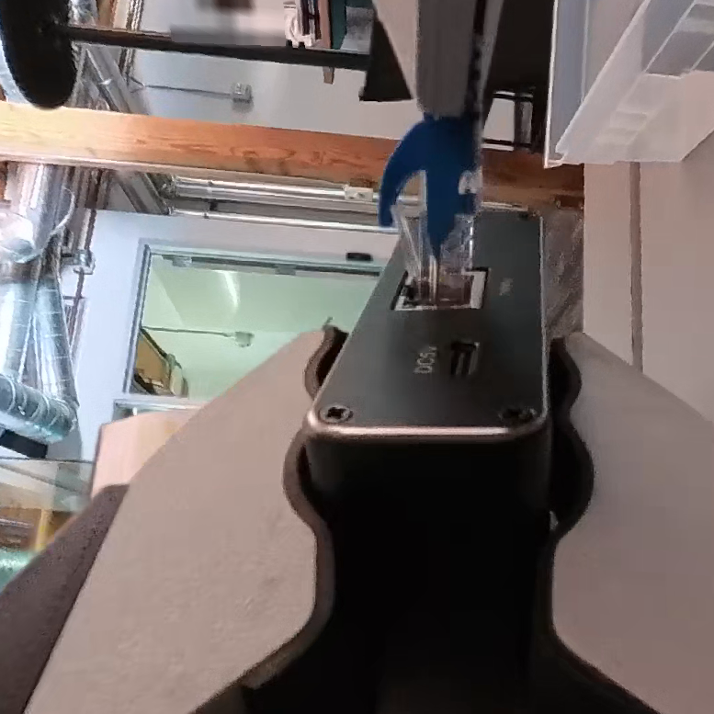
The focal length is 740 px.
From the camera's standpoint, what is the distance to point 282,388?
113mm

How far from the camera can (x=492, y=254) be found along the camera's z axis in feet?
0.40

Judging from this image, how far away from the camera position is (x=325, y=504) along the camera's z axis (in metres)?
0.09

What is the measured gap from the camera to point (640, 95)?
0.43 m

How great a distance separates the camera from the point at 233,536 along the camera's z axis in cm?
8.6

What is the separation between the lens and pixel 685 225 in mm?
516

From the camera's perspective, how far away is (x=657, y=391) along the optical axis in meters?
0.10

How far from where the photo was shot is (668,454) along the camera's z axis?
3.60 inches

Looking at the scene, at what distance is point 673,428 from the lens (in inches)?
3.78
